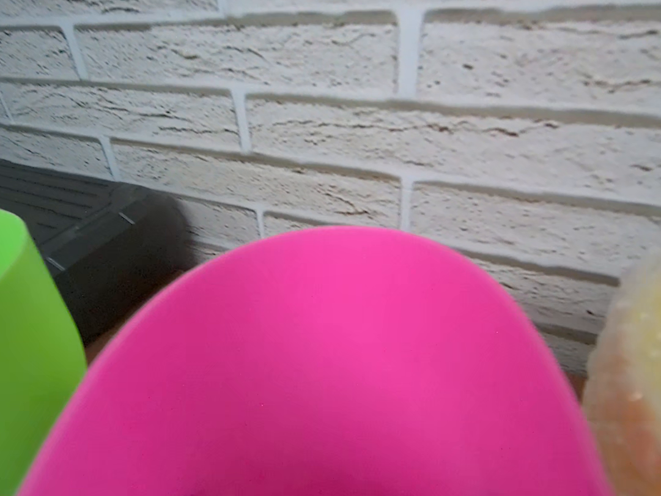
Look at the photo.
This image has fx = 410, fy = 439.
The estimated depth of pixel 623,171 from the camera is 8.9 in.
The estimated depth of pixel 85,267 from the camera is 12.5 in.
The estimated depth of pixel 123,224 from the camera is 13.8 in.
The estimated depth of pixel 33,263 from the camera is 5.8 in.
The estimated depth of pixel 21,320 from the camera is 5.5 in.
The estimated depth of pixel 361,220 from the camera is 13.0 in.
